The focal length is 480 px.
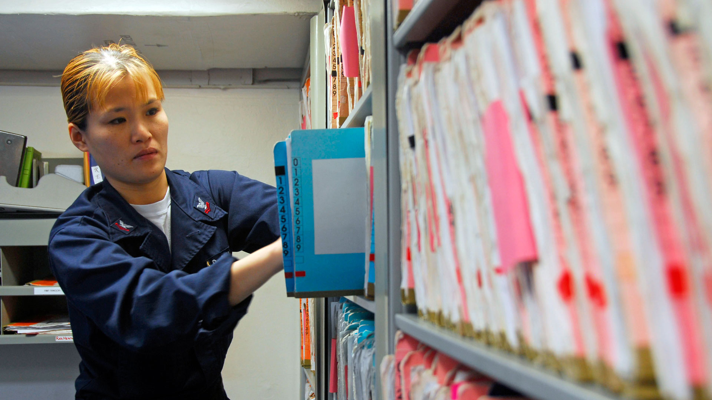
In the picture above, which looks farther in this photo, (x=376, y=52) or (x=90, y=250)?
(x=90, y=250)

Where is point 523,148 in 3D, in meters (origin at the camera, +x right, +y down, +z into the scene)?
(0.14, -0.04, 0.40)

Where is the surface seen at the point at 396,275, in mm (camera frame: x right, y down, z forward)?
(62, 117, 746)

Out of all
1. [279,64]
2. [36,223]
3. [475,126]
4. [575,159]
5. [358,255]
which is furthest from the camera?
[279,64]

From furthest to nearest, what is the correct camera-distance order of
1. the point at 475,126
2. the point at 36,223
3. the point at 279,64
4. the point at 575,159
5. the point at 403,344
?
1. the point at 279,64
2. the point at 36,223
3. the point at 403,344
4. the point at 475,126
5. the point at 575,159

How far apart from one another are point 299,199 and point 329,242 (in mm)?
94

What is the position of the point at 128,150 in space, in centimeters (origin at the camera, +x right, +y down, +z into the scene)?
(-58, -13, 123)

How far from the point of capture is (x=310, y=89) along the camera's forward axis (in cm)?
196

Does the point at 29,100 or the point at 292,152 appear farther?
the point at 29,100

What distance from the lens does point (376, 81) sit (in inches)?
31.6

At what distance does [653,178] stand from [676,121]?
0.04 metres

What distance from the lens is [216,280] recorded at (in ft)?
3.02

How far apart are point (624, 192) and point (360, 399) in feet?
2.56

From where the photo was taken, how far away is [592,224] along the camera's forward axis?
33 centimetres

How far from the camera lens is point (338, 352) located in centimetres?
125

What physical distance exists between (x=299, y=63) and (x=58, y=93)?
4.42ft

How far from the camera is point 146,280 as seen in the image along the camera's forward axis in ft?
3.07

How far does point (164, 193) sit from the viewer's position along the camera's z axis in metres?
1.39

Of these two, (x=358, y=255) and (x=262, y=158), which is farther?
(x=262, y=158)

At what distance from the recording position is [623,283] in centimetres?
31

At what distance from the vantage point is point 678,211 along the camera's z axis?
11.0 inches

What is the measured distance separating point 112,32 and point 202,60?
0.49 meters

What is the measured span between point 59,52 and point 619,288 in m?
2.71
